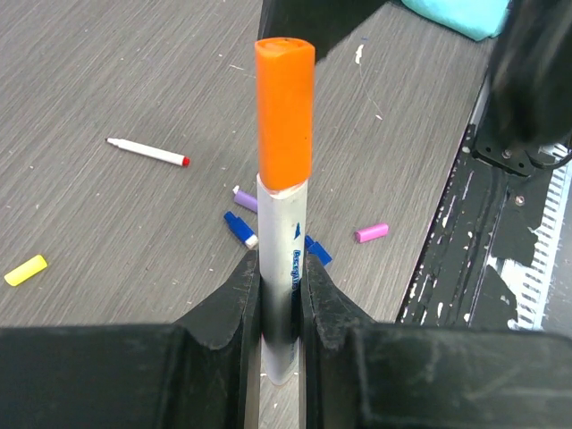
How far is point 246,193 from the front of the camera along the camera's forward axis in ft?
1.254

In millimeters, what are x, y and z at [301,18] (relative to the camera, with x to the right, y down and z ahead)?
(4, -46, 91)

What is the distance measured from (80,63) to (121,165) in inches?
5.32

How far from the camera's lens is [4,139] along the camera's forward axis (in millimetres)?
373

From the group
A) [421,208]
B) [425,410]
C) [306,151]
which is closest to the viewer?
[425,410]

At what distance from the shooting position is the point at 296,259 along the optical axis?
0.107 m

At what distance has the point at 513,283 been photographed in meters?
0.380

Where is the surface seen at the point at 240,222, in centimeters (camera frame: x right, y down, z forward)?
(-4.2, 0.7, 36.0)

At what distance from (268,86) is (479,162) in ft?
1.379

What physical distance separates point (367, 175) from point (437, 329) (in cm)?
38.4

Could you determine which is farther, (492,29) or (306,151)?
(492,29)

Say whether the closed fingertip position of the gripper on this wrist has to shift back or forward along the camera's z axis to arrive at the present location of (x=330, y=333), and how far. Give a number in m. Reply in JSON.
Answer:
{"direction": "back", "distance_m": 0.077}

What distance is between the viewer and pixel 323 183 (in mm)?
398

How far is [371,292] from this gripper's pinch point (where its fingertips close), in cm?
23.6

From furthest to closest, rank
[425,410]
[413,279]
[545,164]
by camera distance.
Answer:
[545,164], [413,279], [425,410]

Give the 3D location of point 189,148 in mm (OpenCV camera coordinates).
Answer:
(-98, -67, 393)

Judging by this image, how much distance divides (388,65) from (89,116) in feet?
1.123

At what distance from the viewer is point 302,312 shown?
0.302 feet

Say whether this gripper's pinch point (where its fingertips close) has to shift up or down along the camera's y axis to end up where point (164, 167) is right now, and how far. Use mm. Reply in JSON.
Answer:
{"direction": "up", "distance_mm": 65}

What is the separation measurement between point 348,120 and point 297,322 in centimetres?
34.6

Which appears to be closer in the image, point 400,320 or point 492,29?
point 400,320

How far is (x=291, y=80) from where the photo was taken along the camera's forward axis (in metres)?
0.074

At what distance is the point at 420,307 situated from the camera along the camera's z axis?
14.32 inches

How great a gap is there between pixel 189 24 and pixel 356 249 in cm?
32.4

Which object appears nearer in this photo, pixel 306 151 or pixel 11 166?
pixel 306 151

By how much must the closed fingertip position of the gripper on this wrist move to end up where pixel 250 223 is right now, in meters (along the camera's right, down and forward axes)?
(-0.030, -0.010, 0.223)

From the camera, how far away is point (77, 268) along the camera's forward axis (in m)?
0.338
